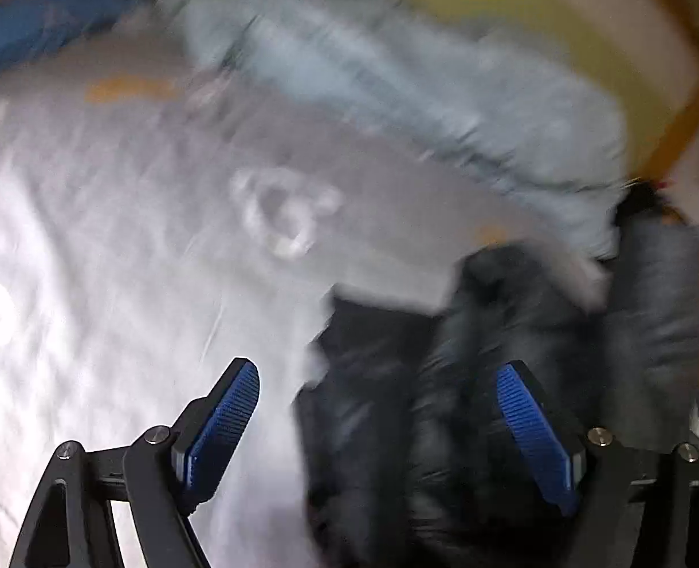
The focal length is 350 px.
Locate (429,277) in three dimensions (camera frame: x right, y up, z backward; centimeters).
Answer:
(8.0, 0.6, -34.5)

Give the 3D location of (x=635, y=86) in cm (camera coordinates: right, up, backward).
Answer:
(92.4, 63.8, -71.8)

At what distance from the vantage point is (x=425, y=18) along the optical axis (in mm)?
557

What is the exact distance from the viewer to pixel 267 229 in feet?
0.977

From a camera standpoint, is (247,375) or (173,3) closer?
(247,375)

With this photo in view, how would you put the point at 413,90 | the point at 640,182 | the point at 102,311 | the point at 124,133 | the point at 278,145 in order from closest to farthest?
the point at 102,311 < the point at 124,133 < the point at 278,145 < the point at 413,90 < the point at 640,182

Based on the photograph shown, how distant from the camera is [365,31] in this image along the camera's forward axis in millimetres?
472

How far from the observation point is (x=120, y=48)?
0.414 meters

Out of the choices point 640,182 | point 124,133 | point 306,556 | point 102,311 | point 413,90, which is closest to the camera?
point 306,556

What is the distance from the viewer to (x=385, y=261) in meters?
0.337

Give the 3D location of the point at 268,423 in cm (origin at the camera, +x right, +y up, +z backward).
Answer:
(-4.7, -7.9, -18.5)

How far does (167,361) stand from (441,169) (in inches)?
20.47

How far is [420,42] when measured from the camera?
0.547 meters

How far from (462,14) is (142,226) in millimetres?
926

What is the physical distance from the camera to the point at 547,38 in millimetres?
634

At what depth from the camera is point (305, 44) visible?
45.7 cm

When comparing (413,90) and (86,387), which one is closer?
(86,387)

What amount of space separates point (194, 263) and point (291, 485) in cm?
16.2

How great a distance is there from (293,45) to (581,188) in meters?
0.628

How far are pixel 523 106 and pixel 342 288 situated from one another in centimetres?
56.1

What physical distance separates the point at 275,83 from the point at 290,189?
279 mm

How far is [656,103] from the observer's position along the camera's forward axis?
736 millimetres

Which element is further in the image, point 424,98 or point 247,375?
point 424,98
